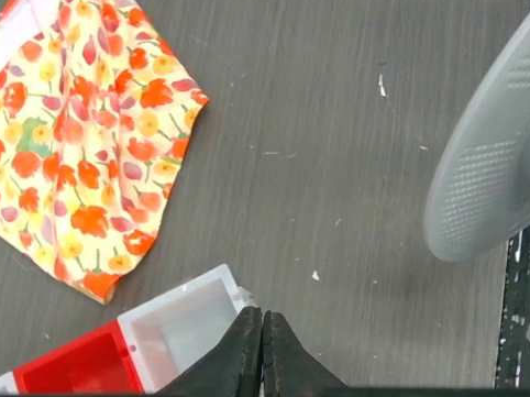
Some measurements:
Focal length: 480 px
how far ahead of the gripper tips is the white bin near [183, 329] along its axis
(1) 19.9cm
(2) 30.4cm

(1)

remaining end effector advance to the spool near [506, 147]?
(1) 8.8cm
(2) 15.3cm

(1)

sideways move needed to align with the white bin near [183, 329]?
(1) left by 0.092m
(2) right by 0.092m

(1)

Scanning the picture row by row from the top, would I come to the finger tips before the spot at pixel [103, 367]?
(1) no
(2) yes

(2)

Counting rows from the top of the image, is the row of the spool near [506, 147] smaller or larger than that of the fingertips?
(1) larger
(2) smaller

(2)

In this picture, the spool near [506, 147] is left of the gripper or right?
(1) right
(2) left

(1)

